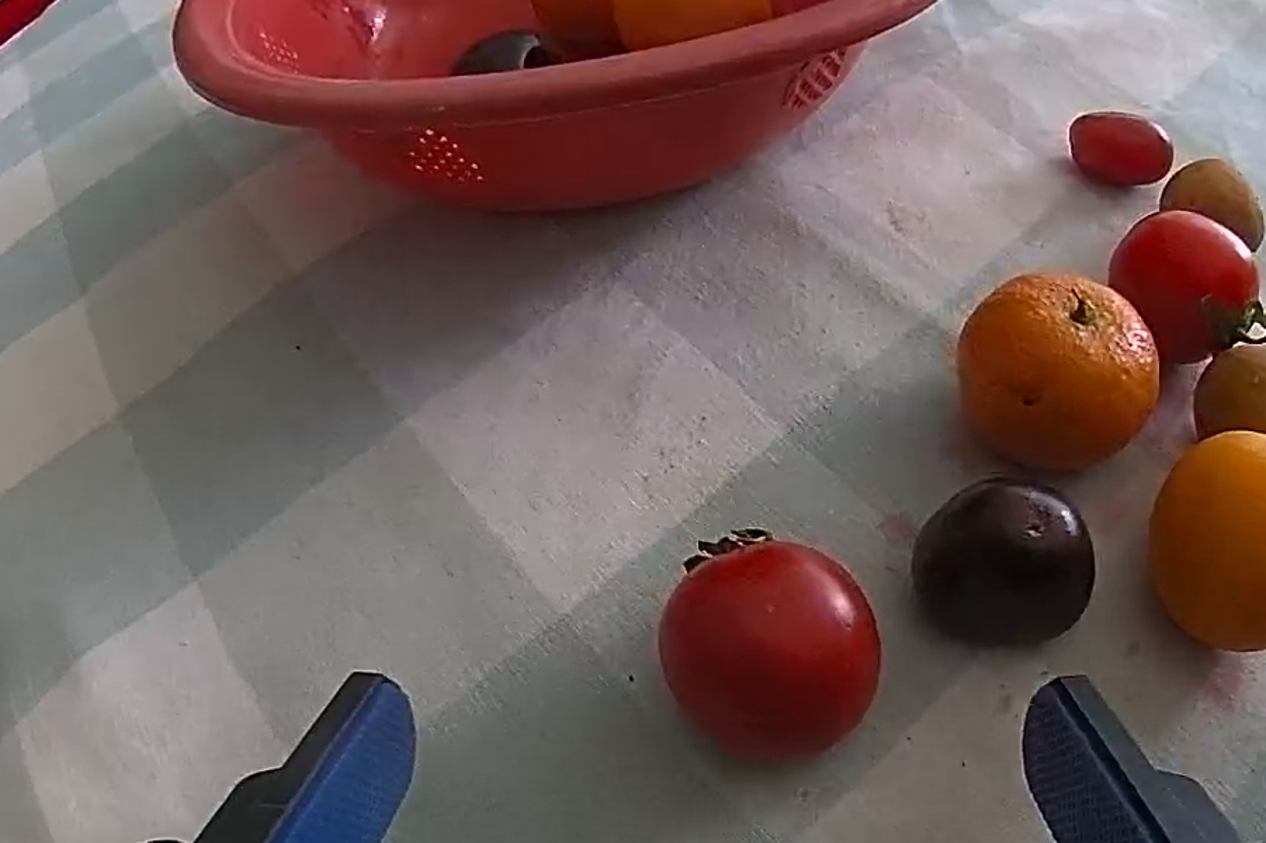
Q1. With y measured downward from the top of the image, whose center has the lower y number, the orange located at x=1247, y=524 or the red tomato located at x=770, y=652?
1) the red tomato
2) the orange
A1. 2) the orange

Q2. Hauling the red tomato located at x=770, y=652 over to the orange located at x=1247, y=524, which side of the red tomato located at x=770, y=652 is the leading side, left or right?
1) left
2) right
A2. 2) right

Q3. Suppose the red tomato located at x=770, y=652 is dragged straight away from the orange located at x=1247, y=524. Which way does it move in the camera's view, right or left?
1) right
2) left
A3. 2) left

